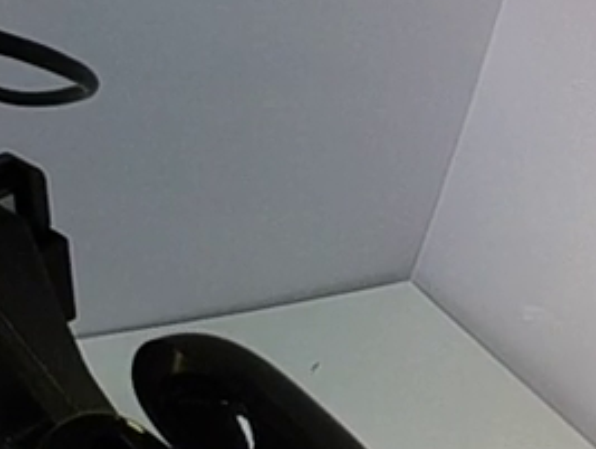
The surface at (543, 177) lies at a distance from the surface at (59, 126) of about 45.8 centimetres.
In this photo, of the surface at (338, 54) and the surface at (59, 126), the more distant one is the surface at (338, 54).
The depth of the surface at (494, 144) is 77.4 centimetres.
The camera depth at the surface at (543, 177) is 72.8 centimetres.
